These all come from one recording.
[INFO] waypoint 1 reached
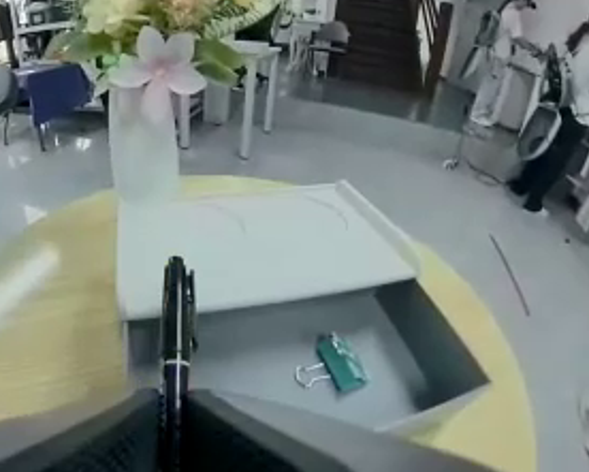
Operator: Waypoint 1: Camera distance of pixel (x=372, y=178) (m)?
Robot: That's 2.42 meters.
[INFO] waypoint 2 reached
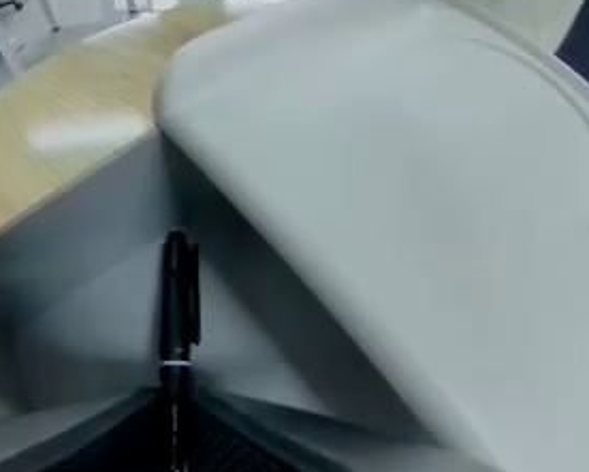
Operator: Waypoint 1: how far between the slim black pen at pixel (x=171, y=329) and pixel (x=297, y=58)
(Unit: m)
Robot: roughly 4.76 meters
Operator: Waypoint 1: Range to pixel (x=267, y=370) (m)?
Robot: I'd estimate 0.24 meters.
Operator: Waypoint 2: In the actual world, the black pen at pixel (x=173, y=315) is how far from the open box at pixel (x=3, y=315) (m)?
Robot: Looks like 0.07 meters.
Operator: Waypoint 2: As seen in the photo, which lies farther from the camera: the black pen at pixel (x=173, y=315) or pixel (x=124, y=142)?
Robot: Pixel (x=124, y=142).
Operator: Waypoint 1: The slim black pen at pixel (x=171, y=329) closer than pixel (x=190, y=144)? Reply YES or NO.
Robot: YES
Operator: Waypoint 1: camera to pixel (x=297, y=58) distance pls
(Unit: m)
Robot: Somewhere near 4.20 meters.
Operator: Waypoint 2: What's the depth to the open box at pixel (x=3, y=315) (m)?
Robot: Its depth is about 0.09 meters.
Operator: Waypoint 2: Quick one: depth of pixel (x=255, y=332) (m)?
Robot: 0.12 meters.
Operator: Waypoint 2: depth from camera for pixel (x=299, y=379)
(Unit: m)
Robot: Pixel (x=299, y=379) sits about 0.12 meters away.
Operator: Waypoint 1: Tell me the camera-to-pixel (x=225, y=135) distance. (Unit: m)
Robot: Around 2.66 meters.
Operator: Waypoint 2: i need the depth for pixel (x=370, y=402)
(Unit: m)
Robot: Looks like 0.12 meters.
